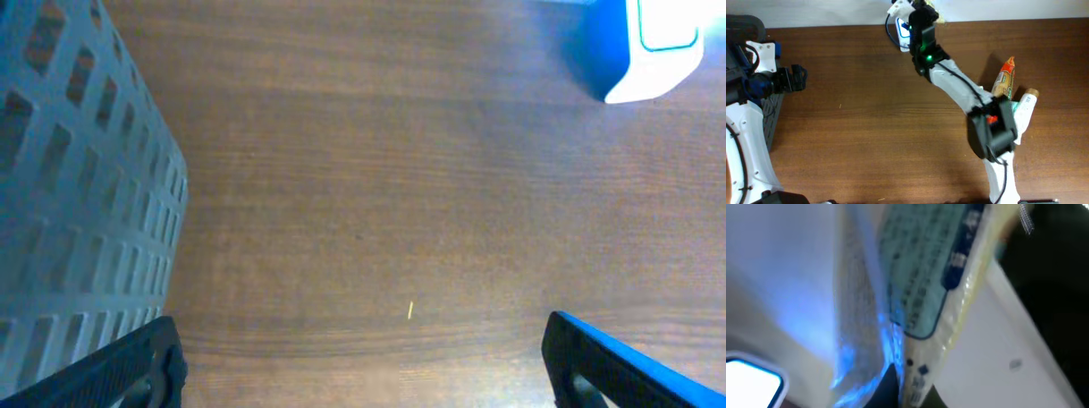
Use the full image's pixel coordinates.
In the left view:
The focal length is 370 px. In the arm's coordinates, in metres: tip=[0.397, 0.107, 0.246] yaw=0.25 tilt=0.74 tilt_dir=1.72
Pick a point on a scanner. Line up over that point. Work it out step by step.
Scanner: pixel (641, 45)
Spot straight below the gripper: (336, 318)
Gap right in the image ≈ 0.302 m
Gap up in the image ≈ 0.271 m
Image right, in the arm's axes = (cos(yaw), sin(yaw)) = (cos(0.25), sin(0.25)) = (0.969, 0.247)
Image up, in the arm's axes = (-sin(yaw), cos(yaw)) = (-0.247, 0.969)
Move = gap right × image right + gap up × image up = 0.302 × (0.969, 0.247) + 0.271 × (-0.247, 0.969) = (0.226, 0.337) m
Goal = tip + move = (0.397, 0.107) + (0.226, 0.337) = (0.623, 0.444) m
Length of the move = √(0.226² + 0.337²) = 0.406 m
Lined up before moving (within 0.02 m)? 0.406 ≥ 0.02, so no
